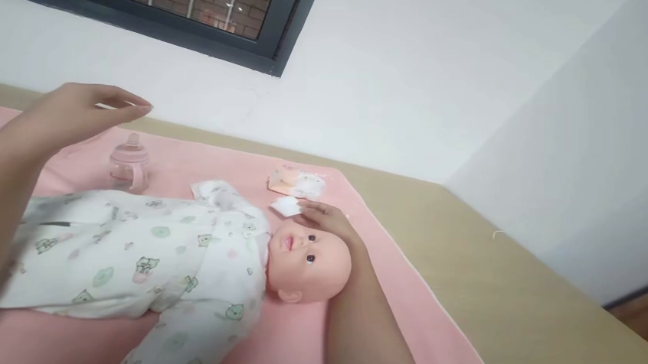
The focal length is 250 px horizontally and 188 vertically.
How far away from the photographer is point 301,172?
0.590 metres

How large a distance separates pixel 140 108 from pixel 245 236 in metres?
0.226

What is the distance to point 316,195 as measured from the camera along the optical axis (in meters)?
0.570

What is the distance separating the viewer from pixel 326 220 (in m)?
0.440

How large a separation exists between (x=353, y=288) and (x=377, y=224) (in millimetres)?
263

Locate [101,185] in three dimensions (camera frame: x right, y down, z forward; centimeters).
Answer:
(-36.0, 0.8, 38.2)

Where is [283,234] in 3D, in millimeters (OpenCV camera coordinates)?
(-50, 83, 312)

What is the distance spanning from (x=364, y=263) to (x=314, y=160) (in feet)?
1.860

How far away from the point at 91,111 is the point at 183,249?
19.8 centimetres

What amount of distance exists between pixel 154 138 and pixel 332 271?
0.601 meters

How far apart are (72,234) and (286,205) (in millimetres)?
306

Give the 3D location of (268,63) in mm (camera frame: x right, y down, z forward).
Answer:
(-157, -448, 650)

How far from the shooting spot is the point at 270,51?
633mm

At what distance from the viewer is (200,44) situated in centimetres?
58.8

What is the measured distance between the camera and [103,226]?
0.258 meters

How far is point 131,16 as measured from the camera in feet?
1.714

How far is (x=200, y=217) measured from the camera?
0.965 ft

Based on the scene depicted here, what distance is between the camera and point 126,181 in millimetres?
377
